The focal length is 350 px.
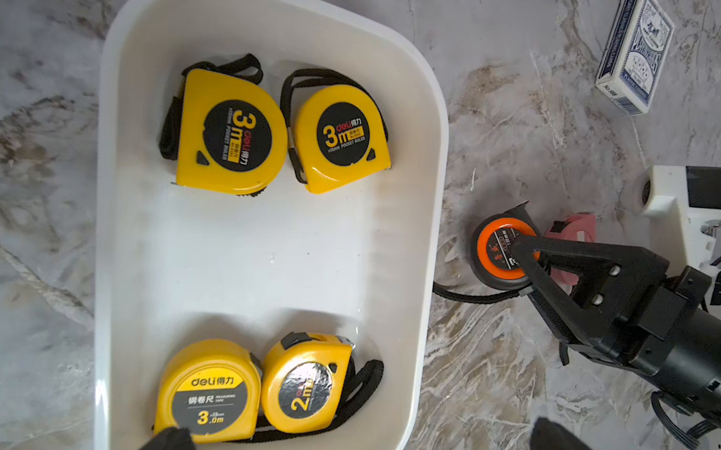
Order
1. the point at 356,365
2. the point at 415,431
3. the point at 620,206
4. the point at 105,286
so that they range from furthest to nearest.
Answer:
the point at 620,206 → the point at 415,431 → the point at 356,365 → the point at 105,286

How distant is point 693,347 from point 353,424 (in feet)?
0.71

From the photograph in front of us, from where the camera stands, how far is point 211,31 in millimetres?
180

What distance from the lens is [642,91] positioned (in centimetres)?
35.0

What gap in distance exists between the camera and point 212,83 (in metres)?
0.19

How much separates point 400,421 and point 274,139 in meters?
0.17

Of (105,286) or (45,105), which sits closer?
(105,286)

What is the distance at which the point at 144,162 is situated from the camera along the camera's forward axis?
189 mm

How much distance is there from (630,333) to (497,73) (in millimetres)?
205

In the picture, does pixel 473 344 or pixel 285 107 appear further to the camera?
pixel 473 344

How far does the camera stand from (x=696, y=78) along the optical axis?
1.388 feet

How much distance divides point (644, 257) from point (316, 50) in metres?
0.23

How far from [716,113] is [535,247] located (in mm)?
413

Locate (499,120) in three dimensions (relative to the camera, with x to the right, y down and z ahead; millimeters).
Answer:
(118, -82, 302)

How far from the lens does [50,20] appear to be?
0.18 metres

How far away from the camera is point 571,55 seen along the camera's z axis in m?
0.33

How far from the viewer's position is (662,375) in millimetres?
211

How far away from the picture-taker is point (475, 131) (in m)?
0.29

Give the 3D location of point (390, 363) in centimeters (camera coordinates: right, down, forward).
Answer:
(2.0, 8.8, 23.3)

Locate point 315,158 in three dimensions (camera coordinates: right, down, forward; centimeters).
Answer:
(-2.6, -3.6, 20.9)

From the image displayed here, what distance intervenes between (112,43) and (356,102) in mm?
121

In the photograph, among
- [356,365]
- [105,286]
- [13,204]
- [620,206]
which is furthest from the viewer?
[620,206]

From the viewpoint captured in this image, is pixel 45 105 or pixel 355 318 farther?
pixel 355 318
